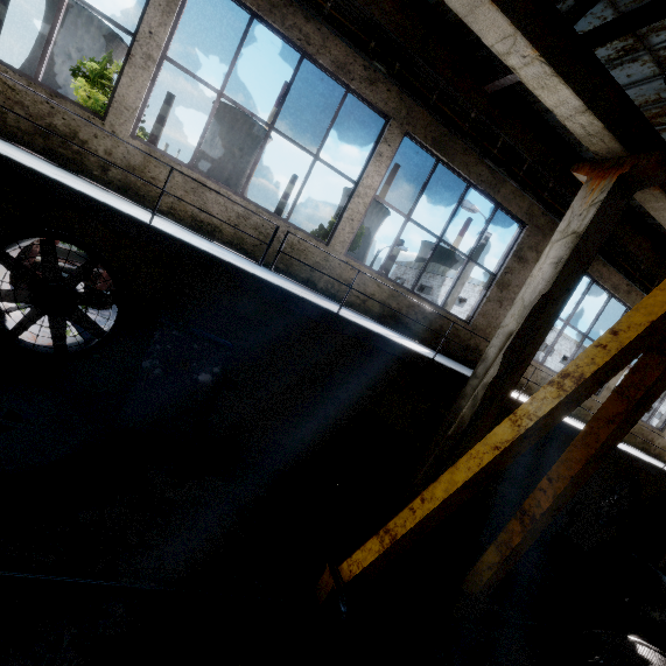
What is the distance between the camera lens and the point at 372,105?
7.02 meters

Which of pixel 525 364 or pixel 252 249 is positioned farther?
pixel 252 249

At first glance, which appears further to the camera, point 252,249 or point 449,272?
point 449,272

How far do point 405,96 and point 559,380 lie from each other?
5756 mm

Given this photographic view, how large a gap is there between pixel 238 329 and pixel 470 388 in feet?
14.4

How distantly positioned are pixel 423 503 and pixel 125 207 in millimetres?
5489

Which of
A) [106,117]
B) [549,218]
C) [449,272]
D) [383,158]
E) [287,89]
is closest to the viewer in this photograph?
[106,117]

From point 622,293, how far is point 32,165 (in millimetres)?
12897

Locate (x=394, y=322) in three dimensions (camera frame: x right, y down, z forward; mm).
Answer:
(1389, -221, 8409)

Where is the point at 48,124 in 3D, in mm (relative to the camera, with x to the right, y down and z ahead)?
(-4217, -3083, 5586)

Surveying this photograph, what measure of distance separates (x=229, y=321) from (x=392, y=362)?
3.81m

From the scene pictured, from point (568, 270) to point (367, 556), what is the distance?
5.05m

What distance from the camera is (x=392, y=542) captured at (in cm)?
504

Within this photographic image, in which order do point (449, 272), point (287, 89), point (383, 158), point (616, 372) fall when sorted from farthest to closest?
point (449, 272), point (383, 158), point (287, 89), point (616, 372)

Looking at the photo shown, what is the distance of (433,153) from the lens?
301 inches

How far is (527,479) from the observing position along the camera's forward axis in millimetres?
11522

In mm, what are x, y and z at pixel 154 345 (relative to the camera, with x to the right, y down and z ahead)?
(-3096, 233, 6439)

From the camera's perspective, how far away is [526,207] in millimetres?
8626

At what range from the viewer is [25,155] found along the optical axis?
184 inches

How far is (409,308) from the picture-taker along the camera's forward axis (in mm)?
8431

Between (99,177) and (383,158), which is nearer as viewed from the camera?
(99,177)

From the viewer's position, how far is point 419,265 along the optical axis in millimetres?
47787

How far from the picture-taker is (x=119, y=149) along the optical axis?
594cm
